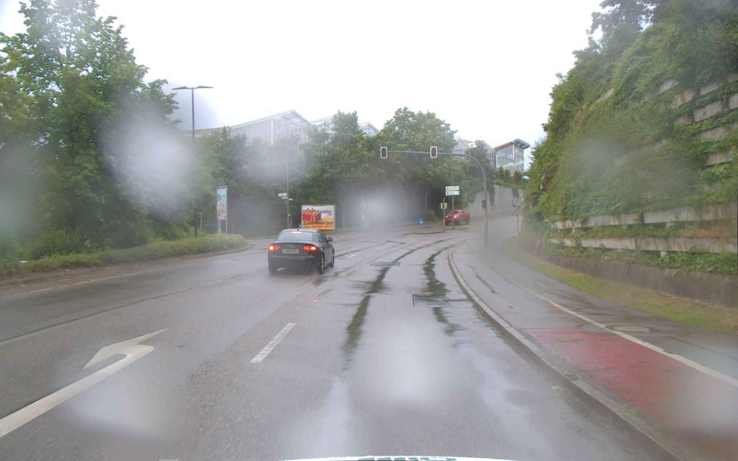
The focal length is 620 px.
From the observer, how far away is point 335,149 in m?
67.9

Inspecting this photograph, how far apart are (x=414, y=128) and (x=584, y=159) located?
194ft

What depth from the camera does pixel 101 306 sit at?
11.5m

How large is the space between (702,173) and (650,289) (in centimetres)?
250

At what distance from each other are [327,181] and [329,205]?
98.5 inches

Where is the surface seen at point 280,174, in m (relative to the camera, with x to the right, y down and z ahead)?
(-10.16, -5.34, 66.40)

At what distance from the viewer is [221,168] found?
66262mm

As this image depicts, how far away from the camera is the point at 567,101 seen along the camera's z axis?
1350 inches

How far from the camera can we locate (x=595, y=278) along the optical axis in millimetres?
15808

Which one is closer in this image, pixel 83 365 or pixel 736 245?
pixel 83 365

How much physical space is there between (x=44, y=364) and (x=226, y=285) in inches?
359

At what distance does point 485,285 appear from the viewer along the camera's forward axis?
15.6 meters

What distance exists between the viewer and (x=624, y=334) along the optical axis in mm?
8442

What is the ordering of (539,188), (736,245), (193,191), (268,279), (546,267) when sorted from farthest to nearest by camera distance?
(539,188), (193,191), (546,267), (268,279), (736,245)

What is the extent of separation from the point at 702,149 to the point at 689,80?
2643 millimetres

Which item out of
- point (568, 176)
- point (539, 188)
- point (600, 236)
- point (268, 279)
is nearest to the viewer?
point (600, 236)

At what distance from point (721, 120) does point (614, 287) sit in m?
4.06

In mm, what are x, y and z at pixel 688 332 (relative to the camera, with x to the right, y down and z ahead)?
(4283, 1376, 8478)

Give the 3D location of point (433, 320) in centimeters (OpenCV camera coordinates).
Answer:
(99, 151, 1055)

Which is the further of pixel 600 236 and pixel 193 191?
pixel 193 191

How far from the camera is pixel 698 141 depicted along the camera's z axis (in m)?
13.8

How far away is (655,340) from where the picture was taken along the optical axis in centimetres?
783

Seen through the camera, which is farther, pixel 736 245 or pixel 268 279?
pixel 268 279
